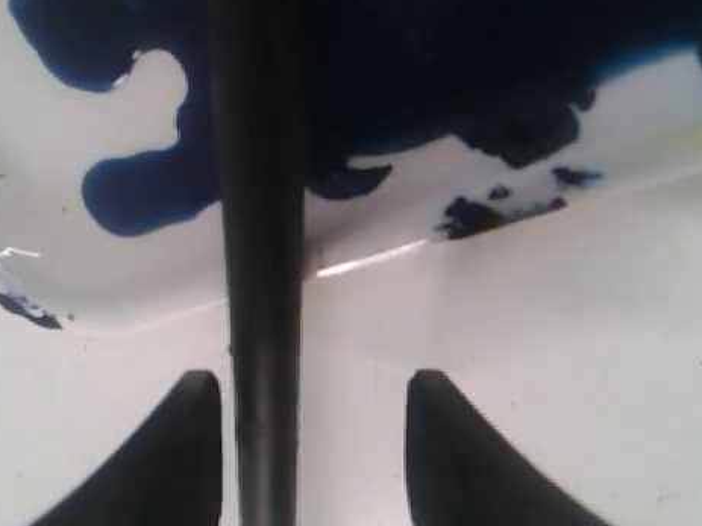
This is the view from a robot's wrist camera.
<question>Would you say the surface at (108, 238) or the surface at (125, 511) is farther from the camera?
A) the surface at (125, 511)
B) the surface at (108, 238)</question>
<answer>B</answer>
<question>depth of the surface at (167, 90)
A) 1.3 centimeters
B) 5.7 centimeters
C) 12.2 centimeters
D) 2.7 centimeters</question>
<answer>C</answer>
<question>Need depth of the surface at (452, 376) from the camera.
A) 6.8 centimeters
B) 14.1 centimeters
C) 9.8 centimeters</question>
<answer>B</answer>
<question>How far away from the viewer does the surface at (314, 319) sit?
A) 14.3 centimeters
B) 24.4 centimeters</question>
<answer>A</answer>
